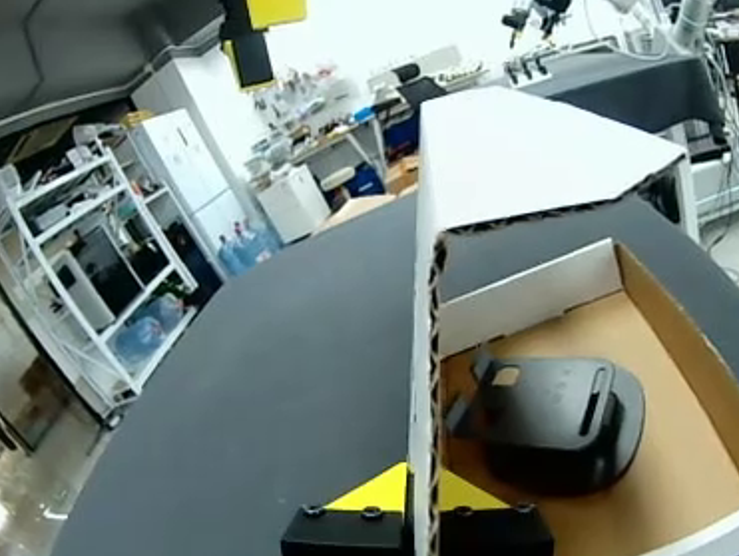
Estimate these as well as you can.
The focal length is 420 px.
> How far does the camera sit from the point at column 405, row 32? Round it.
4.2 metres
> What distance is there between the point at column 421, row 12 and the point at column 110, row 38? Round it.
3.5 metres
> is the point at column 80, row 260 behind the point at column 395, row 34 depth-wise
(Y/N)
N
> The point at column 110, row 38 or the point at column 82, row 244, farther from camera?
The point at column 110, row 38
